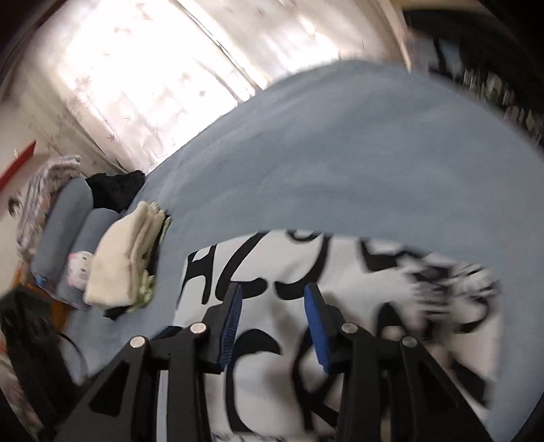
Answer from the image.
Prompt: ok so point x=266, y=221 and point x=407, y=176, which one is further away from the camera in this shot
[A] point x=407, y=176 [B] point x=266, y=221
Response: B

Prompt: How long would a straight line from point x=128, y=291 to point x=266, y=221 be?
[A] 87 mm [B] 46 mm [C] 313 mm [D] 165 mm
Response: C

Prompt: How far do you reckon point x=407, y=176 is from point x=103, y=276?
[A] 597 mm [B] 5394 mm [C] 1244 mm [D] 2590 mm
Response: A

